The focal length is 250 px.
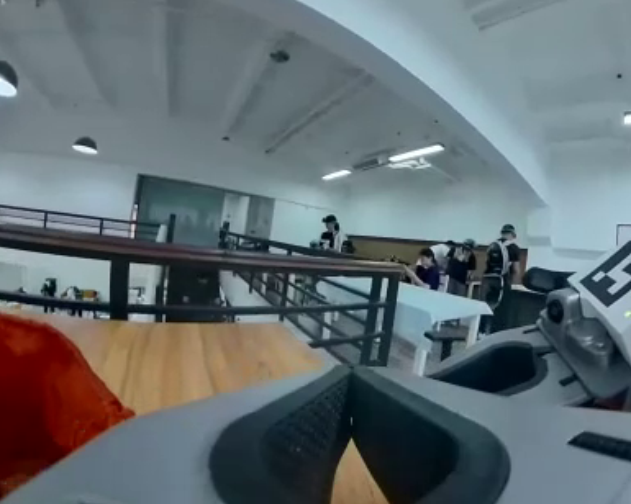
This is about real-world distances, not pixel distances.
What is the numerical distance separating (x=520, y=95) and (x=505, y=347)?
3874 mm

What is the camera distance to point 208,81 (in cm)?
389.5

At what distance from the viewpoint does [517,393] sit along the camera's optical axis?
0.364 feet

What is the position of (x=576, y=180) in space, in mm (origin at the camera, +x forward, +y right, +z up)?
(2670, 4195, 1165)

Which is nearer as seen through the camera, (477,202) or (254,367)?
(254,367)

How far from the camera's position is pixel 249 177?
243.75 inches

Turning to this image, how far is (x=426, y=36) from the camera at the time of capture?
4.246 ft

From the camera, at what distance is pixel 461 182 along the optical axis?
4.655 meters

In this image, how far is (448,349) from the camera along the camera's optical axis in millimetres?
1052

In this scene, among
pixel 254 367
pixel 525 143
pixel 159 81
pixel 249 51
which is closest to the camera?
pixel 254 367

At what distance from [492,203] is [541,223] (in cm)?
109.2

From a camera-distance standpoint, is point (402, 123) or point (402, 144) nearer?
point (402, 123)

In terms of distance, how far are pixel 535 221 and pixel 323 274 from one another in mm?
4327

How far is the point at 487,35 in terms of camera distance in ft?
5.699

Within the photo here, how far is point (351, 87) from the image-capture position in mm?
3327

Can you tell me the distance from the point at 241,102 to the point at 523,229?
5.803 meters

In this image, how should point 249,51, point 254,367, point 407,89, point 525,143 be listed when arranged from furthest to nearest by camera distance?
point 249,51 > point 525,143 > point 407,89 > point 254,367

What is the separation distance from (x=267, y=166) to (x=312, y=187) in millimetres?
1284

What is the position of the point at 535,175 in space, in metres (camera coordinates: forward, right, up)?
(2.553, 2.987, 1.055)

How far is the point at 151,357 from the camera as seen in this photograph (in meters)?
0.537

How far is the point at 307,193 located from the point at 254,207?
1.393m

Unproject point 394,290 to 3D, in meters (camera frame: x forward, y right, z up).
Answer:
(1.377, 0.451, -0.226)
